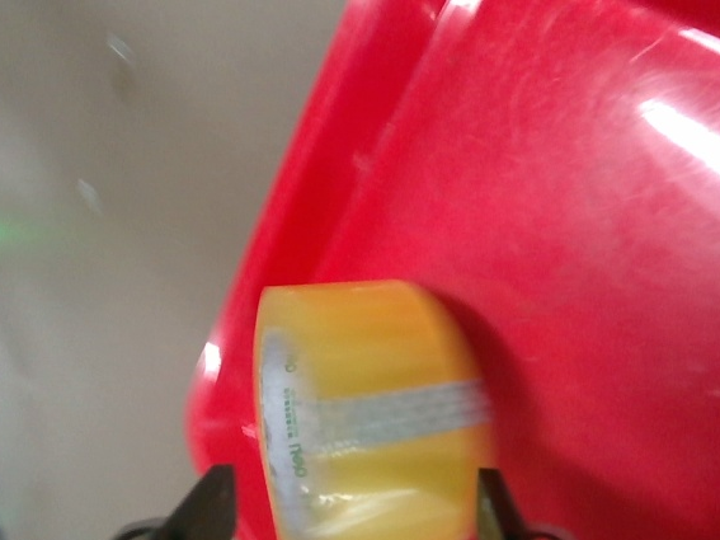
How far forward must the end effector still travel before its fingertips come level with the plain red tray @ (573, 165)?
Options: 4 cm | 7 cm | 1 cm | 2 cm
=> 2 cm
Measure the sideways offset of the plain red tray from the jaws.
Options: left by 8 cm | right by 8 cm
=> right by 8 cm
Which way in the onboard image, up or down, gets the tool pointing at the plain red tray?
Options: down | up
=> up
